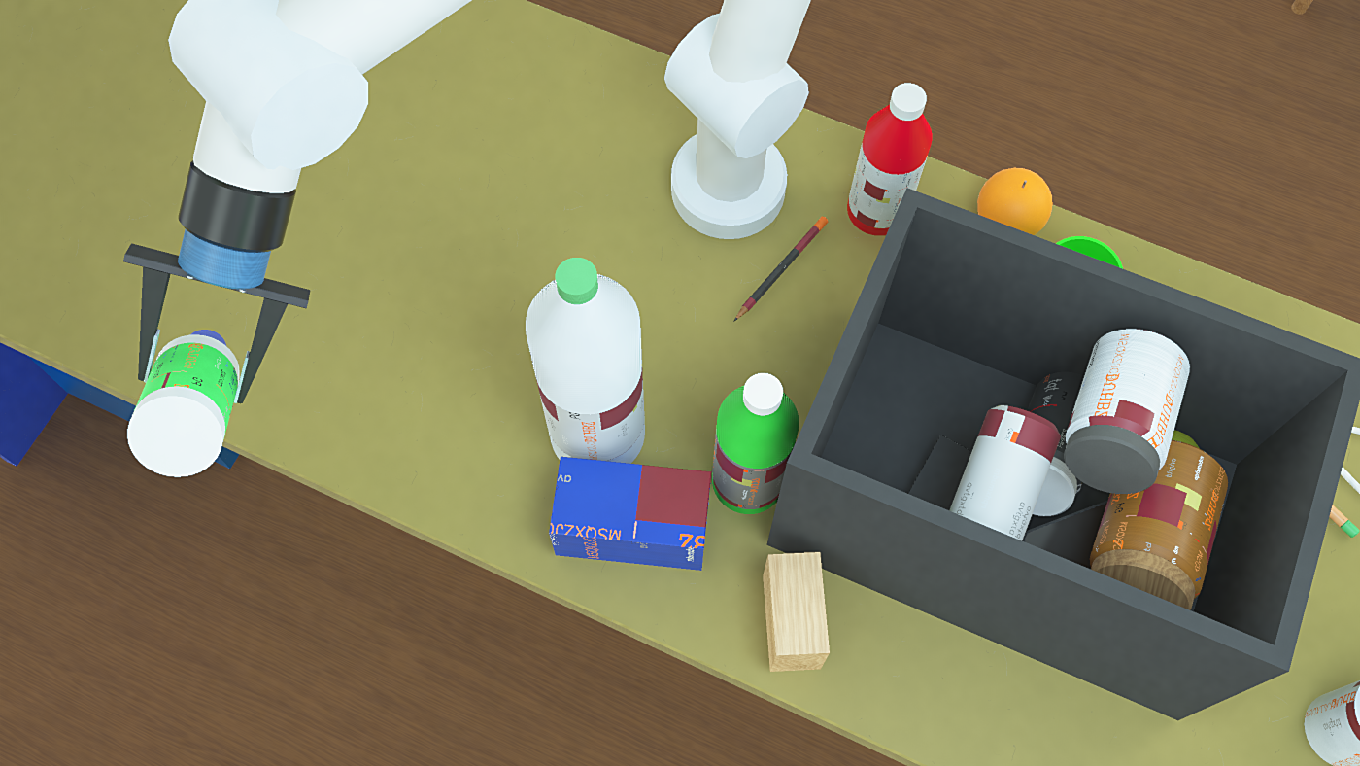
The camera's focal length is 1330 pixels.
Please report the distance between the lens and the box @ (x=630, y=513). (Unit: inches)
44.4
At what distance from the camera does the bottle @ (x=588, y=364) appear (inches)?
39.1
Can you tell how far the jar @ (x=1165, y=528) is from the camera (inches)?
39.8
which is deeper the surface at (x=213, y=156) or the surface at (x=945, y=539)
surface at (x=945, y=539)
Give me the range from the camera to the surface at (x=731, y=764). (Unit: inches)
78.7
